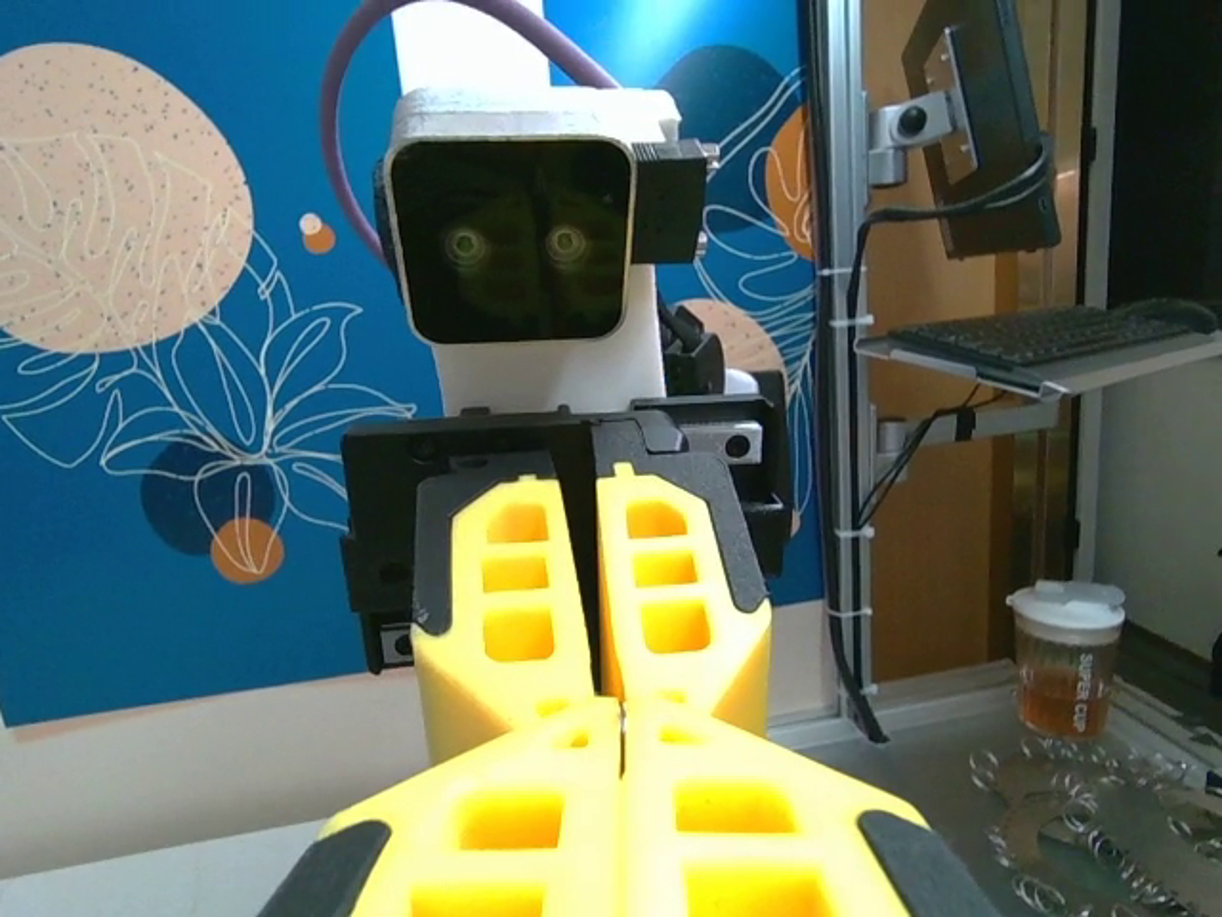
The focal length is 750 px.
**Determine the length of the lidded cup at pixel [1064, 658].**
14.5 cm

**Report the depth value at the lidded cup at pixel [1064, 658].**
69.0 cm

